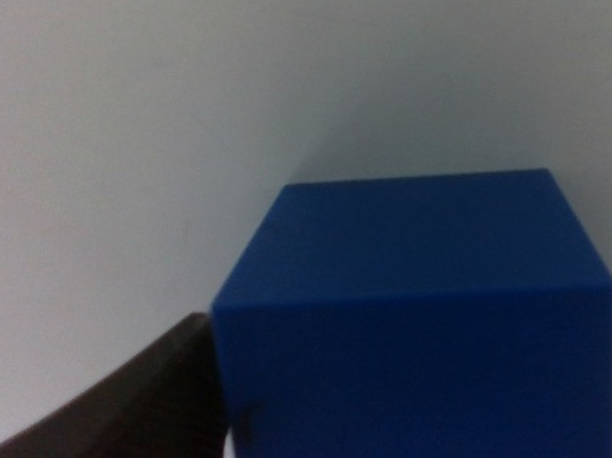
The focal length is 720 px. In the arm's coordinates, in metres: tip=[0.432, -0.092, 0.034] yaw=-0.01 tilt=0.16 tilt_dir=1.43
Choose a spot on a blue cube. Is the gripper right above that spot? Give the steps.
Blue cube: at (411, 310)
Spot straight below the gripper: (444, 372)
Offset right in the image ≈ -0.006 m
Offset up in the image ≈ 0.020 m
Image right, in the arm's axes = (cos(yaw), sin(yaw)) = (cos(-0.01), sin(-0.01)) = (1.000, -0.010)
Image up, in the arm's axes = (-sin(yaw), cos(yaw)) = (0.010, 1.000)
Move = offset right * image right + offset up * image up = -0.006 * (1.000, -0.010) + 0.020 * (0.010, 1.000) = (-0.006, 0.020) m
New position = tip + move = (0.432, -0.092) + (-0.006, 0.020) = (0.426, -0.072) m
Distance to move = sqrt((-0.006)^2 + 0.020^2) = 0.021 m
Lined up (within 0.02 m)? 0.021 >= 0.02, so no
